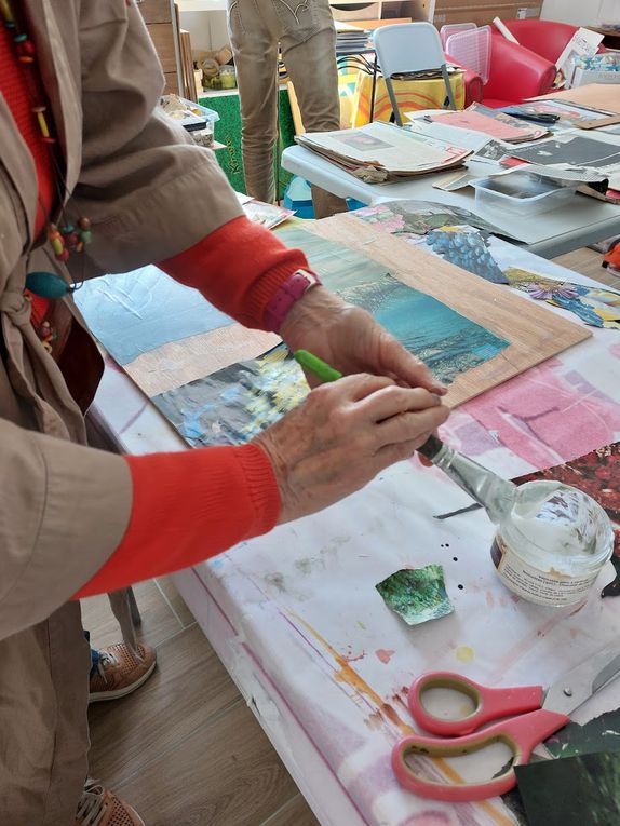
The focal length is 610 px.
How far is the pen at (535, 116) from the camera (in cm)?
185.8
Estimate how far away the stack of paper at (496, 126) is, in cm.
177.9
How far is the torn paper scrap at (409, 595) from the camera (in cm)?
54.1
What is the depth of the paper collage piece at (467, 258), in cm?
109.5
